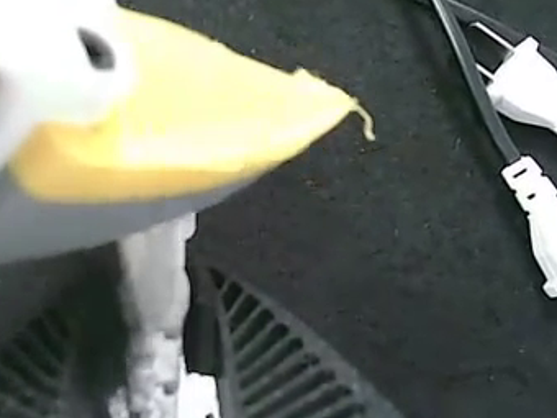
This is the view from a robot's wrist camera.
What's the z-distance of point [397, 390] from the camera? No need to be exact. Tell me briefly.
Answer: 20 centimeters from the camera.
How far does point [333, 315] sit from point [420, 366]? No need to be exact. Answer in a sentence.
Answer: I get 3 centimeters.
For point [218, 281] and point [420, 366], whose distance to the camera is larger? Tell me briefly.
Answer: Farther: point [420, 366]
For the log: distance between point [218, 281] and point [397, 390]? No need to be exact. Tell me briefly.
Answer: Roughly 9 centimeters in a straight line.
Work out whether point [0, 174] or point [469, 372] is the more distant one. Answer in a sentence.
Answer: Point [469, 372] is further.
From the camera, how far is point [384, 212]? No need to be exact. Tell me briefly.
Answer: 21 centimeters or so.
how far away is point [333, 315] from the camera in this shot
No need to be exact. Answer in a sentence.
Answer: The depth is 20 centimeters.
